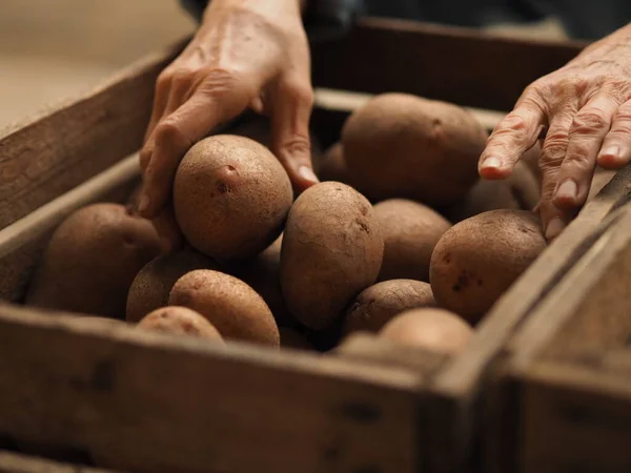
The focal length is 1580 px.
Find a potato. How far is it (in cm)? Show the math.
Pixel: (328, 252)
Endpoints: (311, 328), (344, 184)
Size in the image = √((344 − 311)² + (328 − 184)²) = 148 px
True size ≈ 9.0 cm
Distance = focal length × true size / size in the image = 1580 × 9.0 / 148 = 96.1 cm
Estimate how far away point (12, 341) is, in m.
0.81
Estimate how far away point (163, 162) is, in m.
1.00
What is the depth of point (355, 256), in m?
0.96
